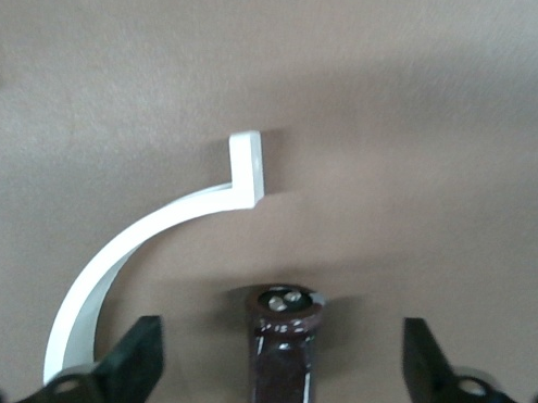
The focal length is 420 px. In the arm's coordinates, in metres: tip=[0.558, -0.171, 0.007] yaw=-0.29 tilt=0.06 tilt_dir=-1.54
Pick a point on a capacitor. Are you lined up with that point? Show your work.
Capacitor: at (279, 359)
Where the gripper would land: (282, 341)
Error right in the picture ≈ 0.000 m
Error up in the picture ≈ 0.001 m
Picture right, in the arm's axes = (cos(yaw), sin(yaw)) = (cos(-0.29), sin(-0.29)) = (0.958, -0.286)
Picture up, in the arm's axes = (-sin(yaw), cos(yaw)) = (0.286, 0.958)
Move = error right · picture right + error up · picture up = 0.000 · (0.958, -0.286) + 0.001 · (0.286, 0.958) = (0.000, 0.001) m
Goal = tip + move = (0.558, -0.171) + (0.000, 0.001) = (0.558, -0.170) m
Distance to move = √(0.000² + 0.001²) = 0.001 m
Lined up (within 0.02 m)? 0.001 < 0.02, so yes
